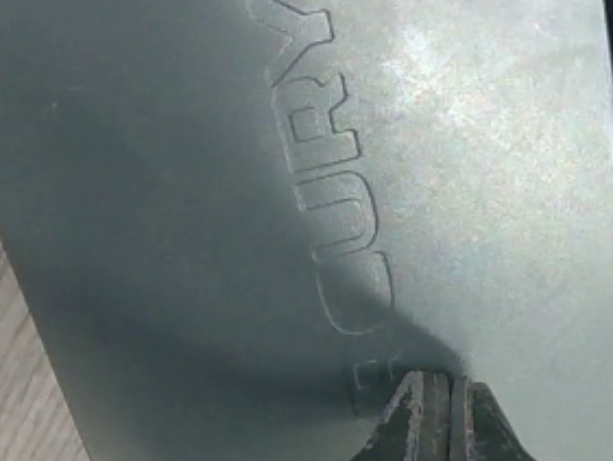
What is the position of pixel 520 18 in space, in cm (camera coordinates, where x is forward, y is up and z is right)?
(13.2, 3.3, 3.3)

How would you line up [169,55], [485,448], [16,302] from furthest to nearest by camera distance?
[16,302], [169,55], [485,448]

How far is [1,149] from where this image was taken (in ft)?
0.445

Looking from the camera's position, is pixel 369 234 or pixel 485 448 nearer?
pixel 485 448

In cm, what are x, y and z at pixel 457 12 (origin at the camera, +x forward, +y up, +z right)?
(13.2, 3.4, 2.3)

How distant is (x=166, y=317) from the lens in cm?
14.1

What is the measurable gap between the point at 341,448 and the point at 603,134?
2.75 inches

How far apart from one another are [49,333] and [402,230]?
58mm

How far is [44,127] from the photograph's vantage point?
13.5 cm

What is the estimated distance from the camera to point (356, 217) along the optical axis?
0.139m

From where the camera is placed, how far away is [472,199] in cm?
13.9

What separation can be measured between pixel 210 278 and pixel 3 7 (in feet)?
0.157

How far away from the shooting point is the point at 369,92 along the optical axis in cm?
13.5

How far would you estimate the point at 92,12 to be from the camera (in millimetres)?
130

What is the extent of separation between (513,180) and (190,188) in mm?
51

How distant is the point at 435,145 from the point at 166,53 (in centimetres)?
4.2

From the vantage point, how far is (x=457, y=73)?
0.441ft

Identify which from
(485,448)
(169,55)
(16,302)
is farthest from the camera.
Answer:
(16,302)

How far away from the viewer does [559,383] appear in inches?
5.81

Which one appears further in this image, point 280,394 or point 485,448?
point 280,394

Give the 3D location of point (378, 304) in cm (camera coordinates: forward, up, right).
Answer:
(14.2, -1.2, 1.2)

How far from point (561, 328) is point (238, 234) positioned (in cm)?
5.7
